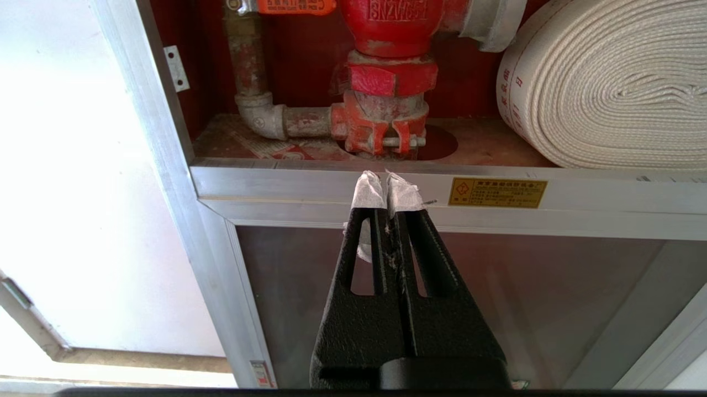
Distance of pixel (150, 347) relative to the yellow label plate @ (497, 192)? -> ~106.9 cm
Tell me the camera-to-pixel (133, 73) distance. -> I'd say 31.1 cm.
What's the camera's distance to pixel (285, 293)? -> Looks like 47.9 cm.
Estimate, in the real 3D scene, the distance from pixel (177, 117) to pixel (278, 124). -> The distance is about 10.8 cm.
